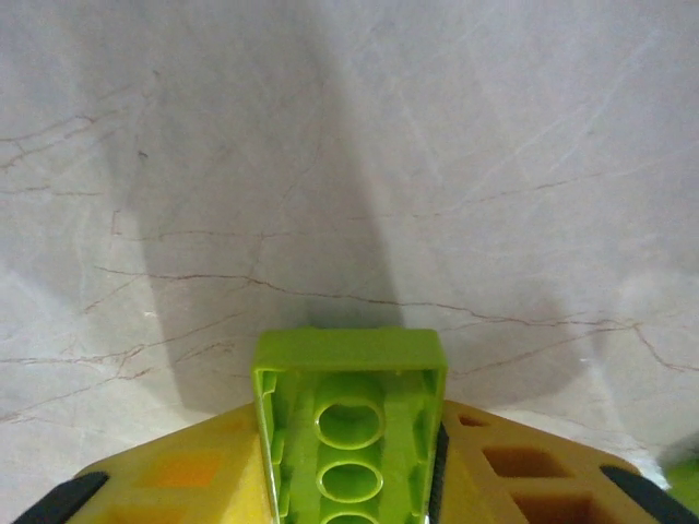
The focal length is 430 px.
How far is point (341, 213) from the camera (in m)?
0.074
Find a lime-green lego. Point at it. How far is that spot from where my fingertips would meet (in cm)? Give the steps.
Where the fingertips would meet: at (351, 425), depth ~ 9.3 cm
Lime-green lego: at (347, 399), depth ~ 7.3 cm
Ahead = object depth - fingertip depth = 7.3 - 9.3 = -2.0 cm
Right of the fingertips ~ -0.1 cm
Down from the fingertips ~ -1.2 cm
Straight-line distance = sqrt(ahead**2 + right**2 + down**2) = sqrt((-2.0)**2 + (-0.1)**2 + (-1.2)**2) = 2.3 cm
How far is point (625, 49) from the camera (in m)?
0.063
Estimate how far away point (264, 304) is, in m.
0.083
